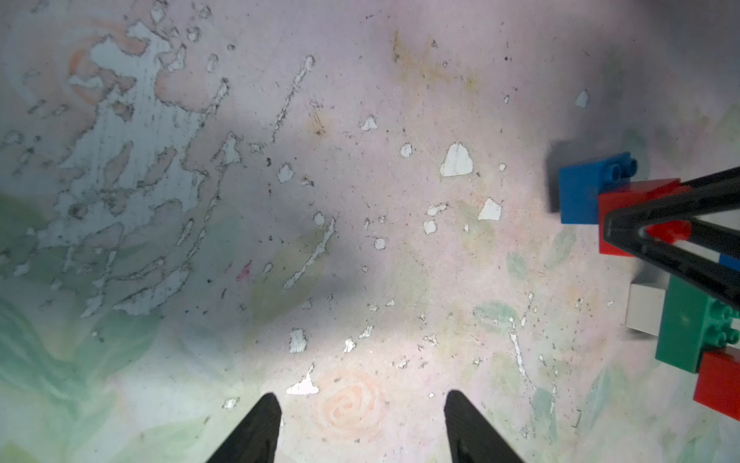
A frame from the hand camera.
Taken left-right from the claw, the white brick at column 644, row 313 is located 218 millimetres to the right.
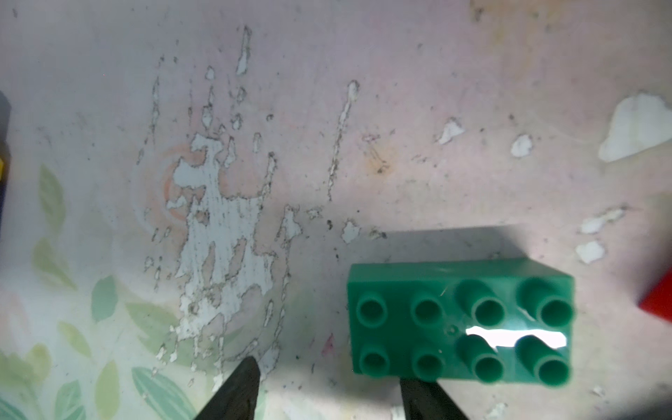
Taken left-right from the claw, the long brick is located 39 millimetres to the right.
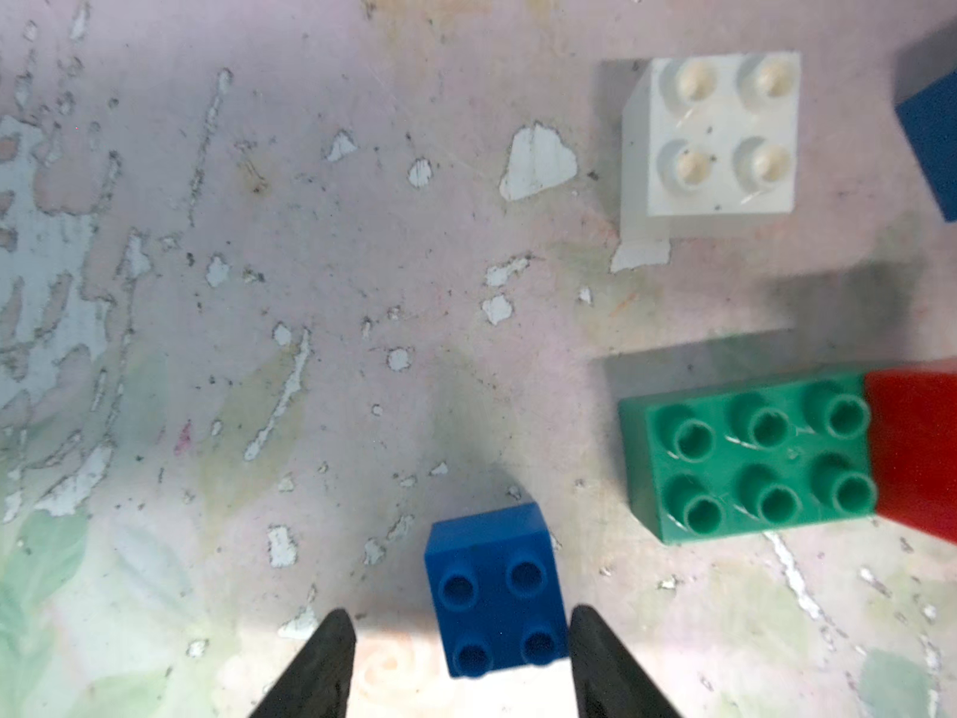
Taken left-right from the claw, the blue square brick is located 7 millimetres to the right.
